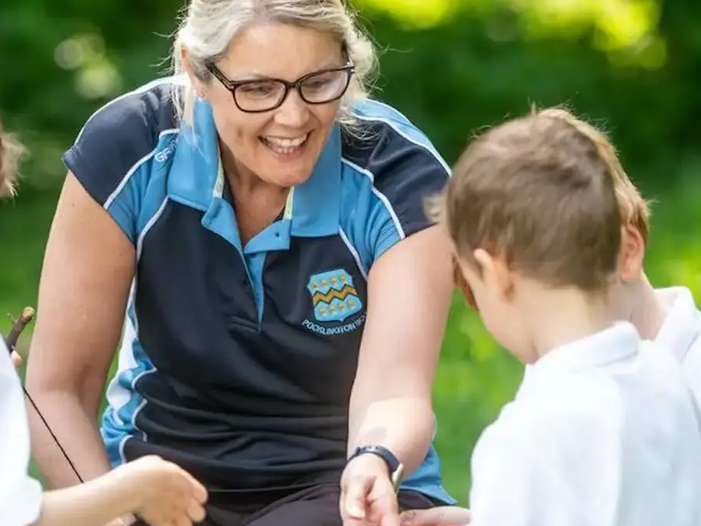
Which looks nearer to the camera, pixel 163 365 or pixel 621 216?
pixel 621 216

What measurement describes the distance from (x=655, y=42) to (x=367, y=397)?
34.7ft

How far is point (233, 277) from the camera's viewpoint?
706 cm

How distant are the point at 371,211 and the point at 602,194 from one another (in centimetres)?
198

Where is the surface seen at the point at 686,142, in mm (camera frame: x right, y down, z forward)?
(1430, -514, 16864)

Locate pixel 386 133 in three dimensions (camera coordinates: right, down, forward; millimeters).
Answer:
(65, -232, 7110)

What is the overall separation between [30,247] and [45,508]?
10601 millimetres

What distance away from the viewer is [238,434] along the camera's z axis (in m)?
7.26

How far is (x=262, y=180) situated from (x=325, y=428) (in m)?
0.51

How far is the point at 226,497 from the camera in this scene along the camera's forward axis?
7.27 metres

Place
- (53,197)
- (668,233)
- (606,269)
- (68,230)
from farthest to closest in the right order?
(53,197) → (668,233) → (68,230) → (606,269)

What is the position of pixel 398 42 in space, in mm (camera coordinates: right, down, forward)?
(200, -914, 16451)

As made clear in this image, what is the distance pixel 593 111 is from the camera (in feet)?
53.8

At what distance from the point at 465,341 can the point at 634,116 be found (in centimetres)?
472

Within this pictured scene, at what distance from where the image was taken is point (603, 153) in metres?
5.24

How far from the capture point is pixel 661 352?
5.08 meters

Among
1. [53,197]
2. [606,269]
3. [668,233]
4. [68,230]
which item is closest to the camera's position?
[606,269]

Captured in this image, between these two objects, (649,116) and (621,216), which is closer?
(621,216)

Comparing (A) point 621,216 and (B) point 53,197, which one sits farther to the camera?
(B) point 53,197

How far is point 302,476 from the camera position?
23.7 ft

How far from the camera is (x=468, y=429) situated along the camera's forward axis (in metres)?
10.4

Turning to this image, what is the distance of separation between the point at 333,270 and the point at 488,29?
9.62 metres

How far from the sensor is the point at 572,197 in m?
5.00
